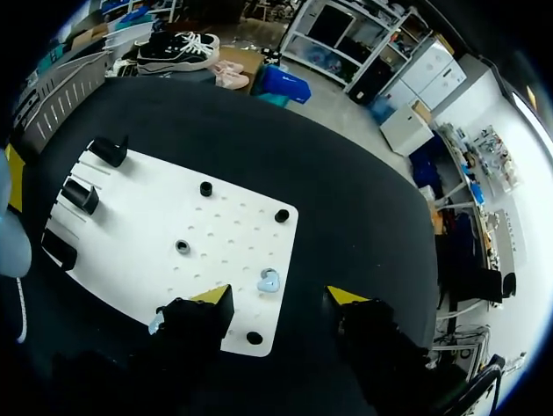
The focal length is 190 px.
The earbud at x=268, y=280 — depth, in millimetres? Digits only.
132
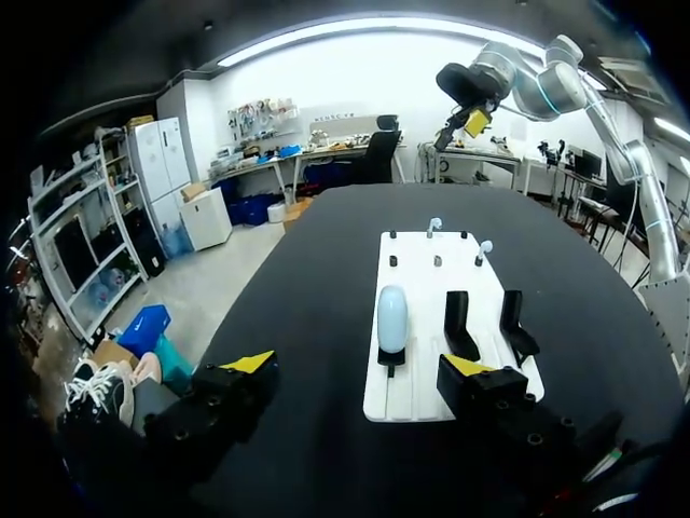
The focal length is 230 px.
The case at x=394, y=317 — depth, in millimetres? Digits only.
160
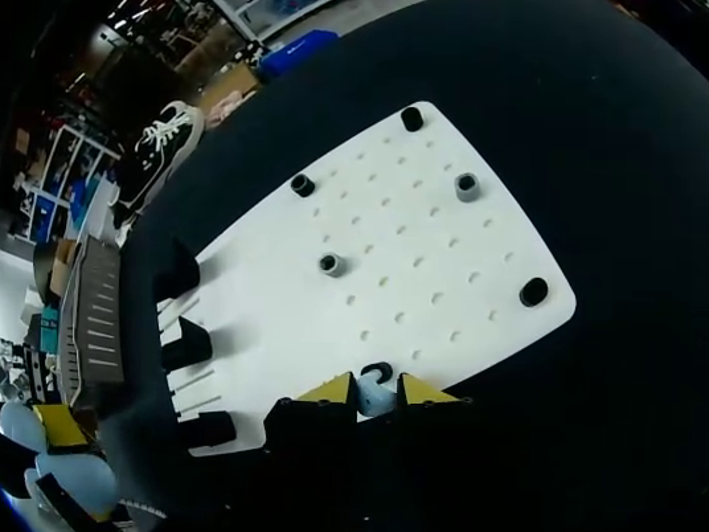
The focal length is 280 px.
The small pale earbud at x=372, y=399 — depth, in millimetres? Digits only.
87
